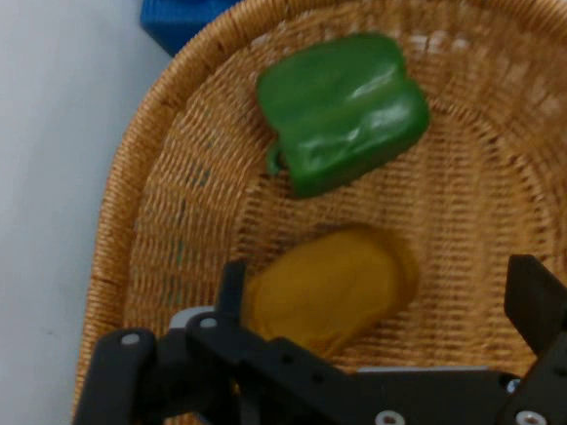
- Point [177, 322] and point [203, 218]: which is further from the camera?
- point [203, 218]
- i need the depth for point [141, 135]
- about 294 mm
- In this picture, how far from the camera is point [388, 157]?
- about 306 mm
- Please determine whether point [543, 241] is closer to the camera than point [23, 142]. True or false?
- true
